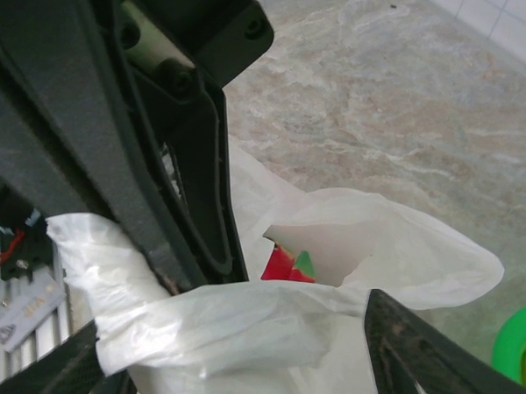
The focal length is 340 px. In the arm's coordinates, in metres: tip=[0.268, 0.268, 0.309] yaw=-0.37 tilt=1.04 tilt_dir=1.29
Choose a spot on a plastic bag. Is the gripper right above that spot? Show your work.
Plastic bag: pixel (172, 350)
Spot straight below the gripper: (300, 378)
Gap right in the picture: about -0.009 m
Gap up in the picture: about -0.014 m (measured parallel to the ground, though from here the point appears above the landing spot)
Picture right, in the arm's axes = (cos(yaw), sin(yaw)) = (cos(-0.37), sin(-0.37)) = (0.932, -0.362)
Picture up, in the arm's axes = (-sin(yaw), cos(yaw)) = (0.362, 0.932)
Move = gap right * picture right + gap up * picture up = -0.009 * (0.932, -0.362) + (-0.014) * (0.362, 0.932) = (-0.013, -0.010) m
Target = tip + move = (0.268, 0.268) + (-0.013, -0.010) = (0.255, 0.258) m
Distance to move = sqrt((-0.013)^2 + (-0.010)^2) = 0.016 m
Lined up (within 0.02 m)? 0.016 < 0.02, so yes
